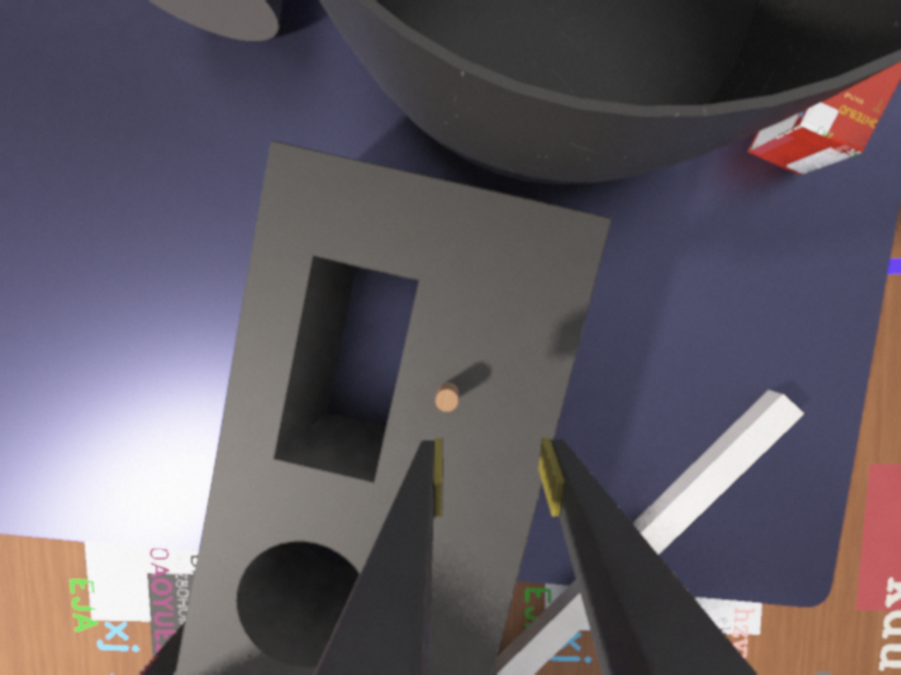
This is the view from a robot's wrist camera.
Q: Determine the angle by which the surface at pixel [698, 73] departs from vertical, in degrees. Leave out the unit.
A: 90
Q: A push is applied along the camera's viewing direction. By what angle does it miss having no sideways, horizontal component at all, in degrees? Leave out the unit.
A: 6
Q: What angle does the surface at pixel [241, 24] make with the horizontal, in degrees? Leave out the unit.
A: 90
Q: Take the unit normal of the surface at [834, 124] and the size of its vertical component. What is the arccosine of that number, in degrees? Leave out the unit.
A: 0
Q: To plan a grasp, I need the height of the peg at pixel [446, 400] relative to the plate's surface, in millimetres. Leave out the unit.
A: 11
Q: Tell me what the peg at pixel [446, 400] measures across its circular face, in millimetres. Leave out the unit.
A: 7
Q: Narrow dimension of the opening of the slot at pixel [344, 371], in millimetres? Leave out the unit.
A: 35
